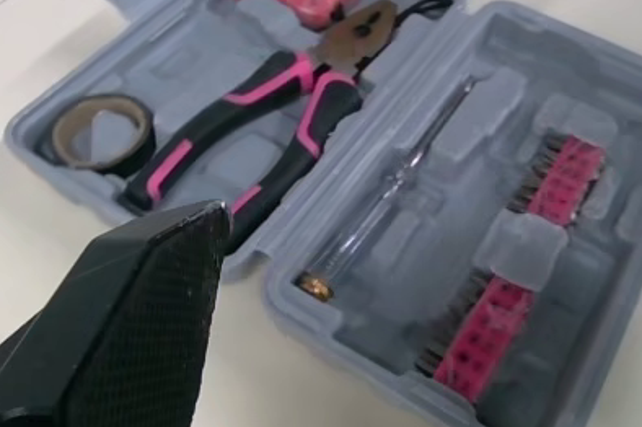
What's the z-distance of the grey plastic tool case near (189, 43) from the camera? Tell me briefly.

The distance from the camera to the grey plastic tool case near (189, 43) is 11.9 inches.

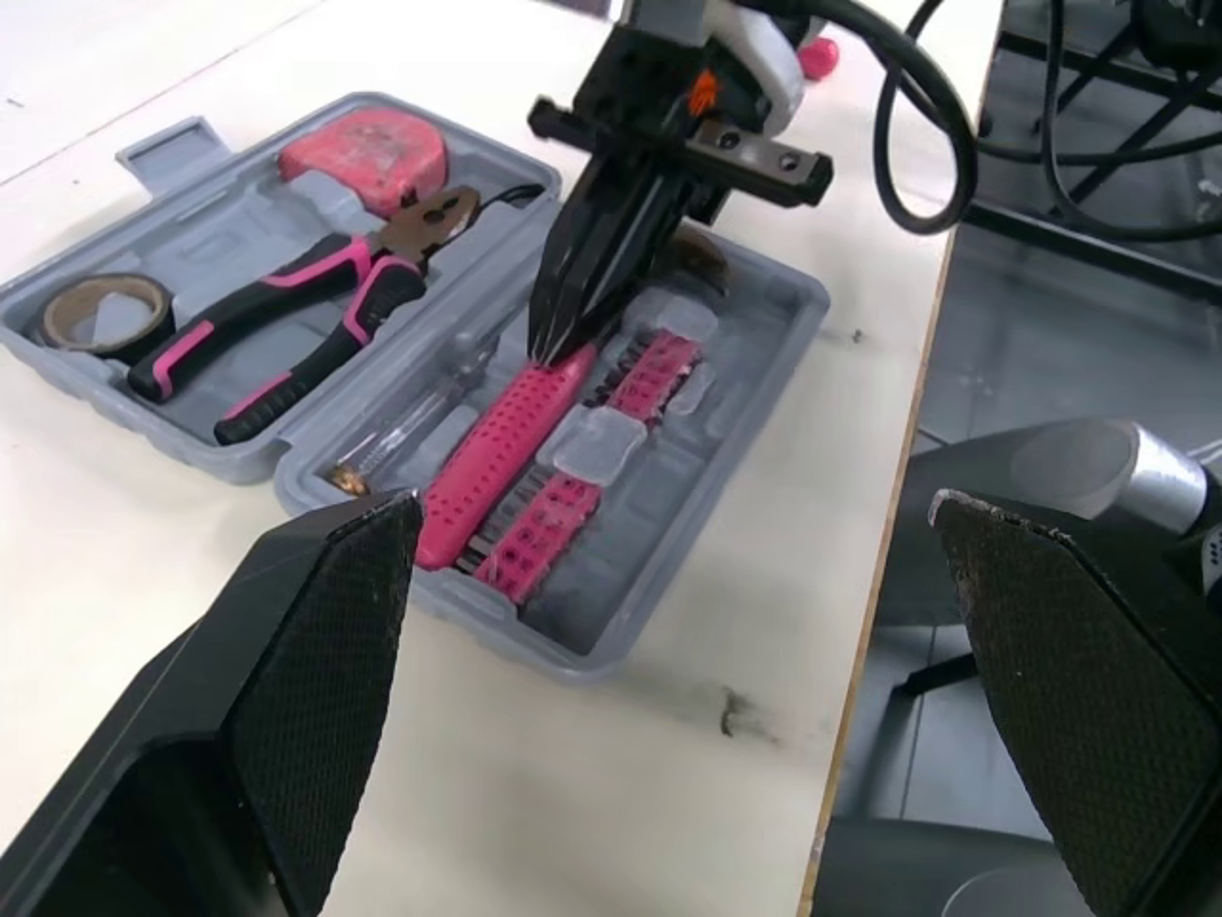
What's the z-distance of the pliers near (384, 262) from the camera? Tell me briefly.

The distance from the camera to the pliers near (384, 262) is 11.2 inches.

